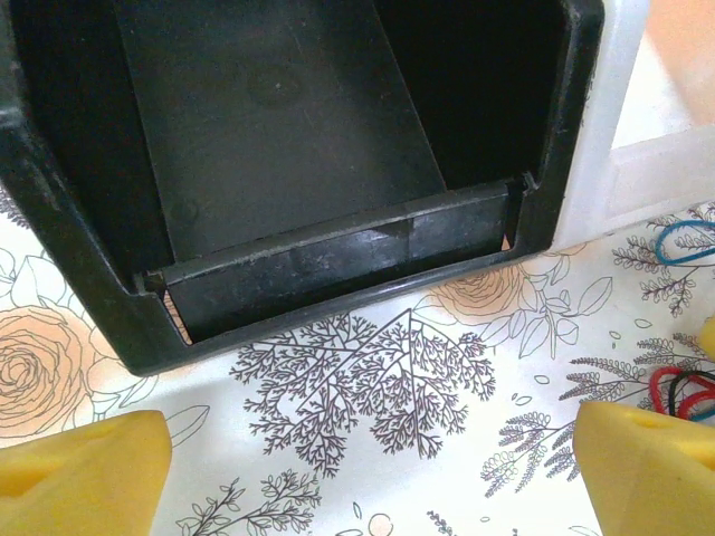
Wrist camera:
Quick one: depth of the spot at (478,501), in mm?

137 mm

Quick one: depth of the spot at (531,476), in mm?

142 mm

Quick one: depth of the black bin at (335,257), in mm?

109 mm

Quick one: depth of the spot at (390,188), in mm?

158 mm

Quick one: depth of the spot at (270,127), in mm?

156 mm

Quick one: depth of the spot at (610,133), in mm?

111 mm

